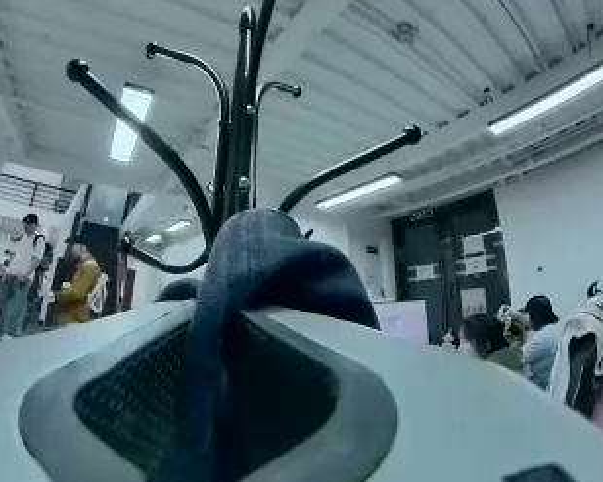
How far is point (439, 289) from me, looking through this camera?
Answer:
About 4.58 m
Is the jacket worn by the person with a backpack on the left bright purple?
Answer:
No, it is mustard yellow.
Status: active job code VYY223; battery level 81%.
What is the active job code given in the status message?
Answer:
VYY223
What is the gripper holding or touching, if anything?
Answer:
A dark blue fabric item.
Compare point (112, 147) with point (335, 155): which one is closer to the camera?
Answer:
Point (112, 147)
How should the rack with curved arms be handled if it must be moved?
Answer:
Grip it by its central pole and keep it upright so that it does not tip over.
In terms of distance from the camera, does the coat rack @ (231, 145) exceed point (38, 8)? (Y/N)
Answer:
N
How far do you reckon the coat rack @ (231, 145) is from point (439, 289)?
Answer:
About 4.86 m
